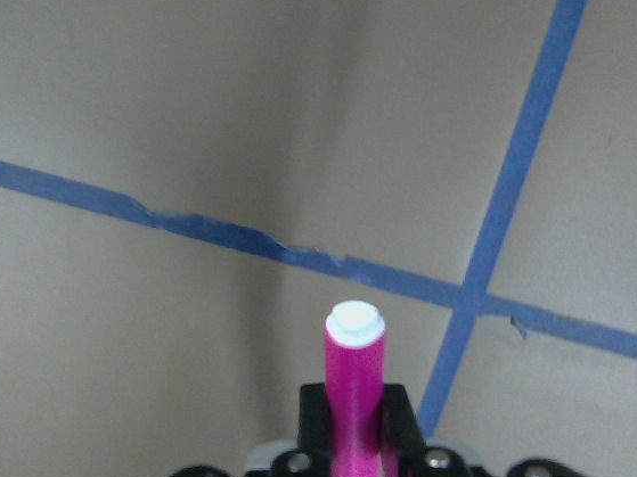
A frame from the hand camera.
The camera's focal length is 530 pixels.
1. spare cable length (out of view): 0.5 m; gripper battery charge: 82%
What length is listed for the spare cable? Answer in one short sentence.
The spare cable is listed as 0.5 m long.
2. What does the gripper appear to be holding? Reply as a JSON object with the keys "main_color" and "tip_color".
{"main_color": "pink", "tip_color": "white"}
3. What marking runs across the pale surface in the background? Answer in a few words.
crossing blue lines
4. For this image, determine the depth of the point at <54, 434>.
Around 23.3 centimetres.
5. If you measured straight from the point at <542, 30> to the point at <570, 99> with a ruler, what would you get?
I get 2.7 centimetres.
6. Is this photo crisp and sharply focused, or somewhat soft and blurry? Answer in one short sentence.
The photo is somewhat soft and blurry.
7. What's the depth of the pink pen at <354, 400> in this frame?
Close to 14.6 centimetres.
